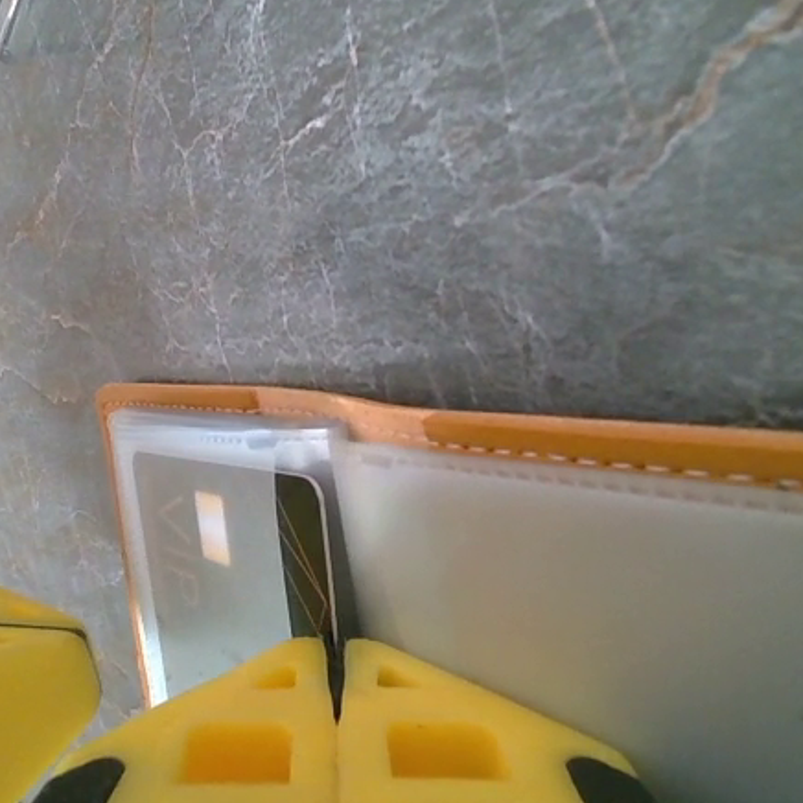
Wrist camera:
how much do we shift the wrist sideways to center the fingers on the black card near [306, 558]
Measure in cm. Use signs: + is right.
-0.5

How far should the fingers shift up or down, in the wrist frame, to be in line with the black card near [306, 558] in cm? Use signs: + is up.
+1.1

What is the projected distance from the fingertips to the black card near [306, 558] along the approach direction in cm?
1.1

